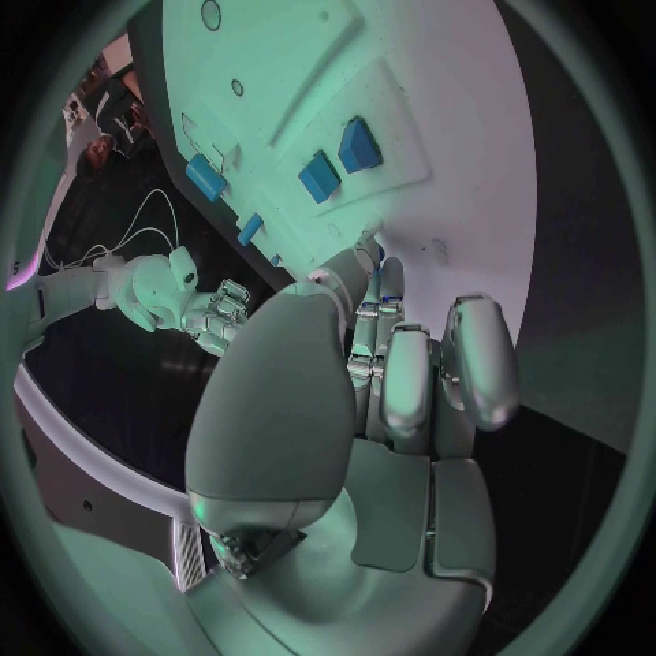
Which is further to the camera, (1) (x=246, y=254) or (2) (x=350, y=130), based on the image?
(1) (x=246, y=254)

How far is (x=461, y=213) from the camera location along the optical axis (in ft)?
0.271

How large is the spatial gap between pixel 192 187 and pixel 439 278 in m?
0.687

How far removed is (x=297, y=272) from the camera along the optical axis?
0.324m

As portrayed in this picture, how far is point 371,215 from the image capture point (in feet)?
0.424

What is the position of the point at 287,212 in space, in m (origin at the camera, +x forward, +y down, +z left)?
(0.195, -0.108, 0.050)

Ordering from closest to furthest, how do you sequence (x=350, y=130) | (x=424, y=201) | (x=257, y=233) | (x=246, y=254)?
1. (x=350, y=130)
2. (x=424, y=201)
3. (x=257, y=233)
4. (x=246, y=254)

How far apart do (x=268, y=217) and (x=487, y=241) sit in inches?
9.03

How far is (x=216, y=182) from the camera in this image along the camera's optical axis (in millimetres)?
205

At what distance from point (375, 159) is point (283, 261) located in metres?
0.257

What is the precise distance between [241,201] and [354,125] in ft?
0.786

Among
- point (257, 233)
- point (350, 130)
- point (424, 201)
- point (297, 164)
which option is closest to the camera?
point (350, 130)

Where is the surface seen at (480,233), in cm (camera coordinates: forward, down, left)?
(8.2, -4.5, -8.7)

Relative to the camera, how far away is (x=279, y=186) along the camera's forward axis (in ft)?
0.539

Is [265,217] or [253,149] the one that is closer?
[253,149]

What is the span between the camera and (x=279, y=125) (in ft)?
0.330

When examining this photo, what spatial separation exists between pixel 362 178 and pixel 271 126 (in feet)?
0.261

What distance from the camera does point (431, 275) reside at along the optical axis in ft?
0.441

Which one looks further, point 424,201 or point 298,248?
point 298,248

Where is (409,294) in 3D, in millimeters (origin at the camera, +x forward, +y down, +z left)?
(174, -27, -78)

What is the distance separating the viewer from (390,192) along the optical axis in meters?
0.103

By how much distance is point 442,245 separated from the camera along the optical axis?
0.353ft

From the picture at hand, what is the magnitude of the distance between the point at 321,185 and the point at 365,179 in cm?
2.8
